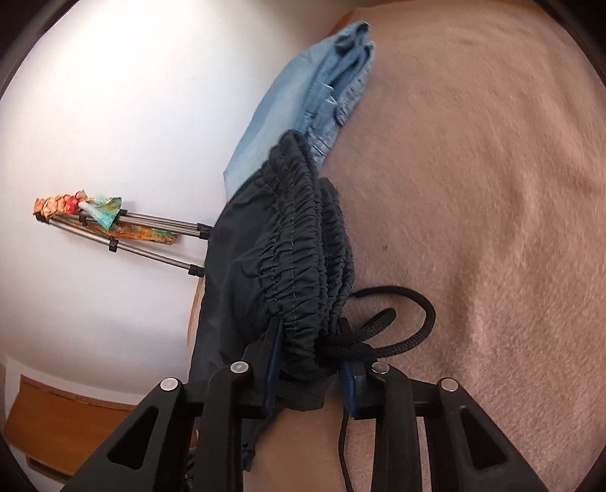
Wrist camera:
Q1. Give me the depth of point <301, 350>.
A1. roughly 10.2 cm

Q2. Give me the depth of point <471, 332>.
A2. roughly 8.3 cm

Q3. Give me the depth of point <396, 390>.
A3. roughly 6.3 cm

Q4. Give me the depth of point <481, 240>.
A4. roughly 8.8 cm

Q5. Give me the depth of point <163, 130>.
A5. roughly 34.7 cm

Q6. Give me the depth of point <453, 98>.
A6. roughly 10.2 cm

